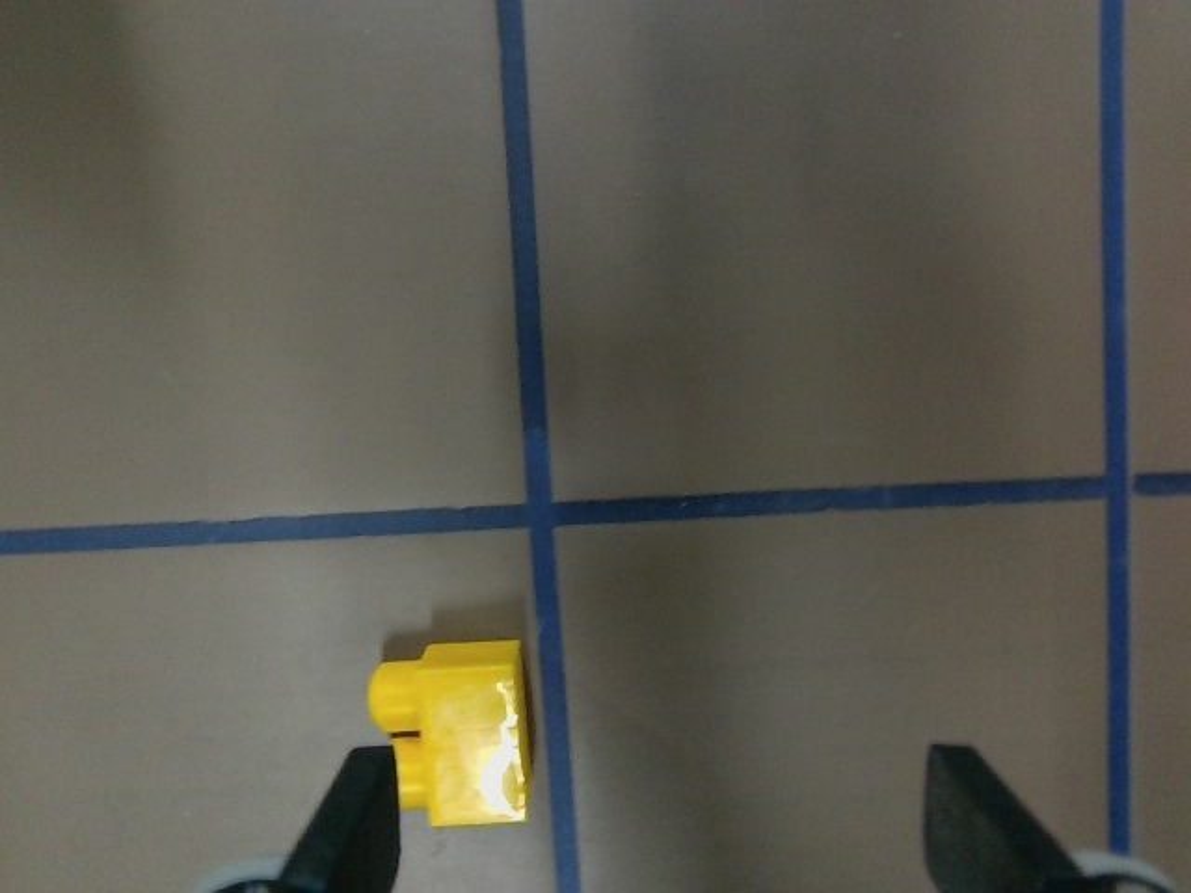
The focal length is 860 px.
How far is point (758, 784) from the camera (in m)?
0.36
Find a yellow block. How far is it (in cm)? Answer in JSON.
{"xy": [449, 706], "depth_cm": 32.4}
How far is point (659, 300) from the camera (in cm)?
34.5
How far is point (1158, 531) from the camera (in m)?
0.36
